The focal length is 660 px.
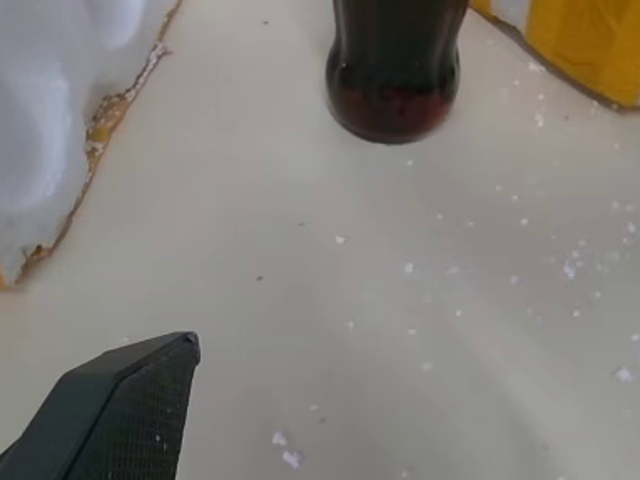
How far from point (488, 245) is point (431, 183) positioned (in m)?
0.037

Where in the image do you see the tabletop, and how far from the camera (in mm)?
(380, 402), 208 mm

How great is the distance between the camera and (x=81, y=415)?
0.235ft

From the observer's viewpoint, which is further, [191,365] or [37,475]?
[191,365]

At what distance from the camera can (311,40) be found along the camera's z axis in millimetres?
324

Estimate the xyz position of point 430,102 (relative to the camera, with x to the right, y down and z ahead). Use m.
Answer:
(0.045, -0.056, 0.274)

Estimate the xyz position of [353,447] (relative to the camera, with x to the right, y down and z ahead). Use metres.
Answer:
(0.010, 0.064, 0.200)

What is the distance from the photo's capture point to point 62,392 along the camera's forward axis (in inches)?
3.01

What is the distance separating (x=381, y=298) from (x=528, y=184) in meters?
0.082

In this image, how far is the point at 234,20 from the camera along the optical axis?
13.21 inches

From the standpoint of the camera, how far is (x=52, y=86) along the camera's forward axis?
0.251 metres

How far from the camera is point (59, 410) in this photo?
7.3cm

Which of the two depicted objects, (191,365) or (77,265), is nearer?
(191,365)

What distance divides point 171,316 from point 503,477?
12.2 centimetres

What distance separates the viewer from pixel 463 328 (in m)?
0.224

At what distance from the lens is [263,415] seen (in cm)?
20.7

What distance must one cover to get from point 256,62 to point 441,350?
16.7 cm

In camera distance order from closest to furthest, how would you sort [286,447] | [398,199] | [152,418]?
[152,418] < [286,447] < [398,199]
